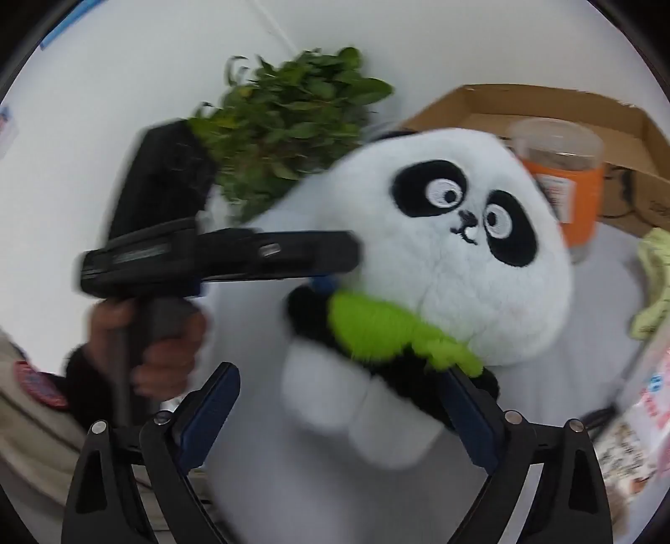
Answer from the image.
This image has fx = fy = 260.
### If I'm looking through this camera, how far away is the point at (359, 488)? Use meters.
Depth: 0.243 meters.

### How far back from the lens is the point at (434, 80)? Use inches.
Close to 17.3 inches.

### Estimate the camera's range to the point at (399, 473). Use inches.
The depth is 9.3 inches.

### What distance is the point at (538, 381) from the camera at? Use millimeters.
Approximately 216 millimeters.

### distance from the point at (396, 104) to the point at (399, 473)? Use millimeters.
796 millimeters

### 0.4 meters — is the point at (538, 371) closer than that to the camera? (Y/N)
Y

